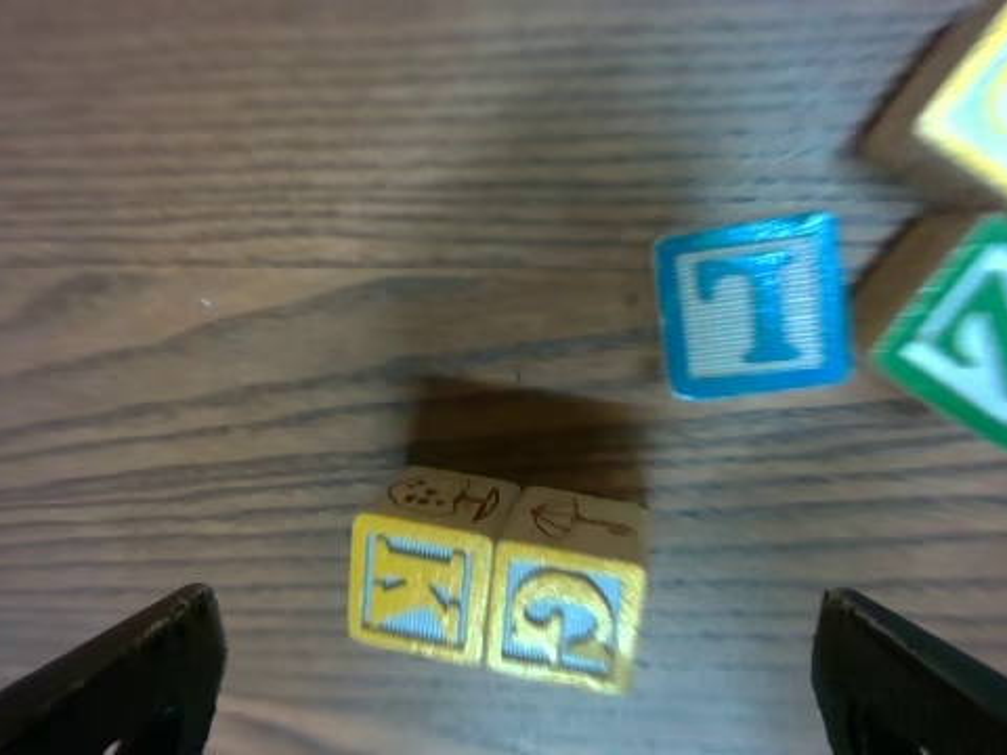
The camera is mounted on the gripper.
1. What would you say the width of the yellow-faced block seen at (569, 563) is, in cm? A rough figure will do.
3
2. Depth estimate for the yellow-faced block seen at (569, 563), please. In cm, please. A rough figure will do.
13
